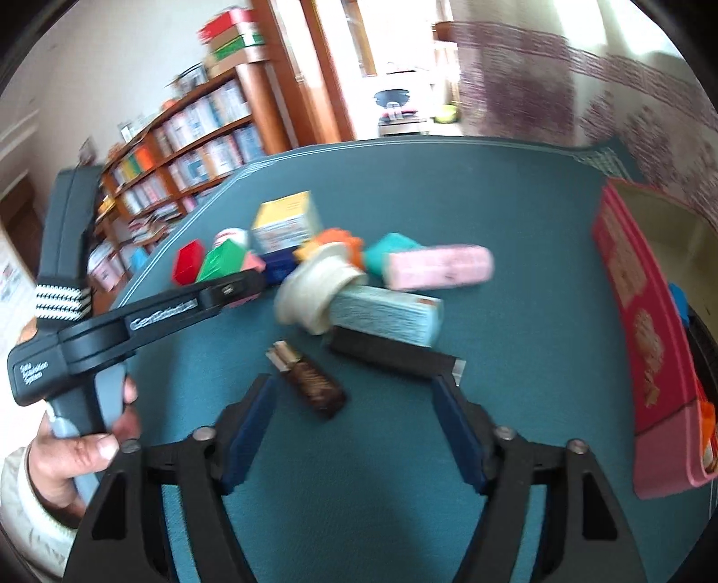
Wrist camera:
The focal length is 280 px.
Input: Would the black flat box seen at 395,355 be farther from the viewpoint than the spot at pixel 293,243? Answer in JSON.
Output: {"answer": false}
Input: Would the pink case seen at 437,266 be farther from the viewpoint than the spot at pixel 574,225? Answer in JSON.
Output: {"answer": false}
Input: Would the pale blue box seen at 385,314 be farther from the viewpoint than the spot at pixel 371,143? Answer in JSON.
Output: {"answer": false}
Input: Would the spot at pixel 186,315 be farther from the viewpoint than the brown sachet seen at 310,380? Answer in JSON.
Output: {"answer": false}
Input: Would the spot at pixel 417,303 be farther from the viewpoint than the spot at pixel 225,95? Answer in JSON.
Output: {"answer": false}
